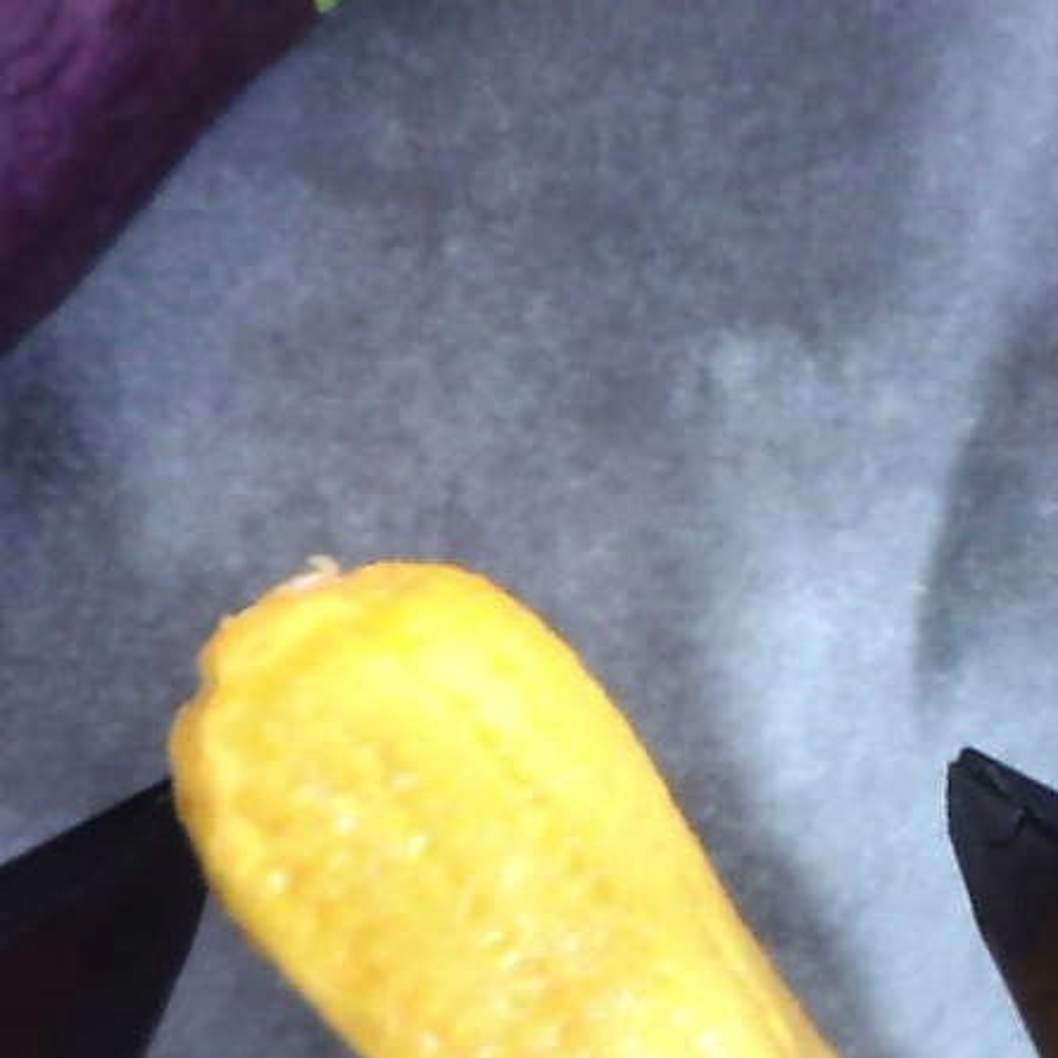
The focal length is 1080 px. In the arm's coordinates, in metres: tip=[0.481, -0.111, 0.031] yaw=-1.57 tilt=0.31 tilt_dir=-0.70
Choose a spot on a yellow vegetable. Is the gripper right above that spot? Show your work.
Yellow vegetable: pixel (502, 904)
Going straight down, the gripper lands at: (588, 790)
Offset right in the image ≈ -0.014 m
Offset up in the image ≈ -0.003 m
Image right, in the arm's axes = (cos(yaw), sin(yaw)) = (cos(-1.57), sin(-1.57)) = (0.001, -1.000)
Image up, in the arm's axes = (-sin(yaw), cos(yaw)) = (1.000, 0.001)
Move = offset right × image right + offset up × image up = -0.014 × (0.001, -1.000) + (-0.003) × (1.000, 0.001) = (-0.003, 0.014) m
New position = tip + move = (0.481, -0.111) + (-0.003, 0.014) = (0.478, -0.097) m
Length of the move = √((-0.003)² + 0.014²) = 0.014 m
Lined up (within 0.02 m)? 0.014 < 0.02, so yes
